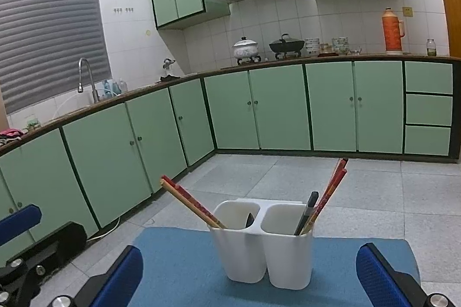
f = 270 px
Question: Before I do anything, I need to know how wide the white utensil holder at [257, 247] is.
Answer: About 14.0 cm

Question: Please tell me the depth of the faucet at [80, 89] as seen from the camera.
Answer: About 149.3 cm

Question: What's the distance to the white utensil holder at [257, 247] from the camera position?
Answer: About 37.0 cm

